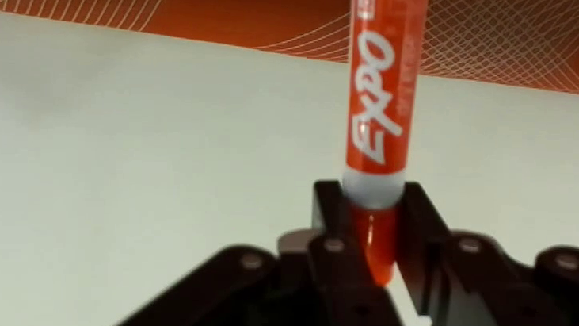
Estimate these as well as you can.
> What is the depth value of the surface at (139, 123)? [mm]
Close to 928 mm.
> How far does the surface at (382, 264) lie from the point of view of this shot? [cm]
The depth is 16.2 cm.
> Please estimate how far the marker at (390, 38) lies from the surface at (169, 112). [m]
Around 0.833 m, point to point.
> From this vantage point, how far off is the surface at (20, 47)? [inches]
Roughly 34.4 in.
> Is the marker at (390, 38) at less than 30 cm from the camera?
Yes.
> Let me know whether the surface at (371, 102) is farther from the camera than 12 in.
No.
